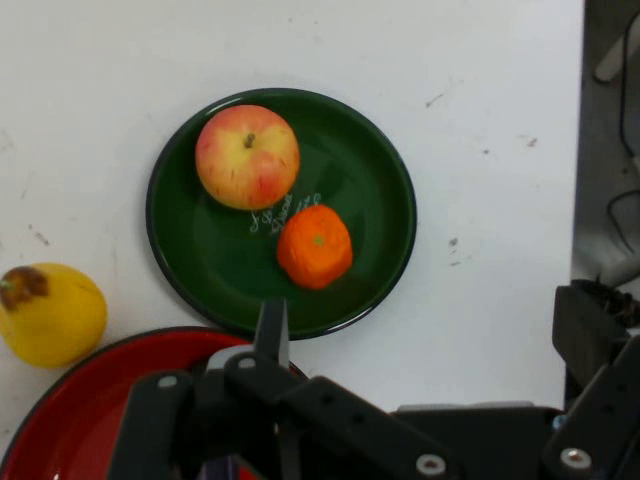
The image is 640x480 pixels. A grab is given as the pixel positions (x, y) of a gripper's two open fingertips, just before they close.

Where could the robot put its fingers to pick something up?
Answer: [[267, 238], [361, 267]]

